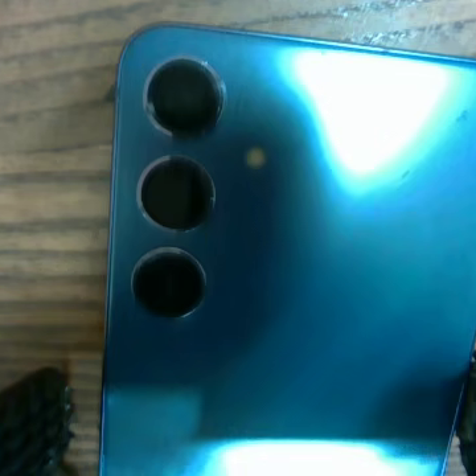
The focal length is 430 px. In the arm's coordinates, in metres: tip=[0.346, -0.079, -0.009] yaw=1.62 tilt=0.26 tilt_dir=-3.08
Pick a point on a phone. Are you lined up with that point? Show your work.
Phone: pixel (316, 156)
Going straight down, the gripper lands at: (244, 390)
Error right in the image ~ 0.014 m
Error up in the image ~ 0.051 m
Image right, in the arm's axes = (cos(yaw), sin(yaw)) = (cos(1.62), sin(1.62)) = (-0.049, 0.999)
Image up, in the arm's axes = (-sin(yaw), cos(yaw)) = (-0.999, -0.049)
Move = error right * image right + error up * image up = 0.014 * (-0.049, 0.999) + 0.051 * (-0.999, -0.049) = (-0.052, 0.011) m
Goal = tip + move = (0.346, -0.079) + (-0.052, 0.011) = (0.294, -0.068) m
Distance to move = sqrt((-0.052)**2 + 0.011**2) = 0.053 m
Lined up (within 0.02 m)? 0.053 >= 0.02, so no
